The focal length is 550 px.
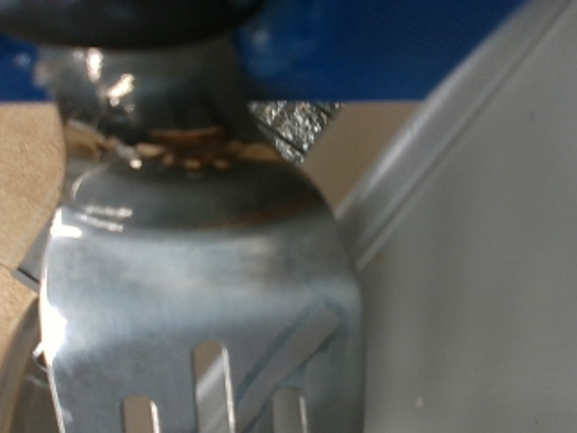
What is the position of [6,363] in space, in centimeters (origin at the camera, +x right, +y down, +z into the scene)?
(-13.2, 6.8, 25.1)

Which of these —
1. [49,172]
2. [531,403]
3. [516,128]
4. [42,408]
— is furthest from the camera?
[49,172]

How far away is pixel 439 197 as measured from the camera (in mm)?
114

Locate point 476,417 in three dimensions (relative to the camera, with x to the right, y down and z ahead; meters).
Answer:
(0.043, 0.049, 0.134)

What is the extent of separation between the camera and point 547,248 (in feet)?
0.396

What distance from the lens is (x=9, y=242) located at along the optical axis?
1.178ft

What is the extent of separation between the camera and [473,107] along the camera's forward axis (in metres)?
0.108

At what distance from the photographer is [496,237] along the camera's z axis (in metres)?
0.118

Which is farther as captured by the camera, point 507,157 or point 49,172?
point 49,172

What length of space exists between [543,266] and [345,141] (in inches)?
2.05

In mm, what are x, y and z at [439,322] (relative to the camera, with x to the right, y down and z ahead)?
(32, 24, 124)

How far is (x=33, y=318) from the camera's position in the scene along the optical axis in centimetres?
28.2

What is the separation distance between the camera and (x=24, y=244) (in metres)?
0.361

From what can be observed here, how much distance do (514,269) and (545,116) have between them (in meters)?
0.034

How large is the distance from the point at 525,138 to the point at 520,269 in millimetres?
29

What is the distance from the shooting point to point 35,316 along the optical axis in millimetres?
283

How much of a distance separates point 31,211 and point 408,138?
1.017 ft

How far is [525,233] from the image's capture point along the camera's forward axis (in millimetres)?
119

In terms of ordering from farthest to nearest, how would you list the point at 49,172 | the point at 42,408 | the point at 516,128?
the point at 49,172, the point at 42,408, the point at 516,128

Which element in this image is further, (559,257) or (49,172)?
(49,172)

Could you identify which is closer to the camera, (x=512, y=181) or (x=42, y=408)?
(x=512, y=181)

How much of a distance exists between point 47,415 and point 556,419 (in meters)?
0.192
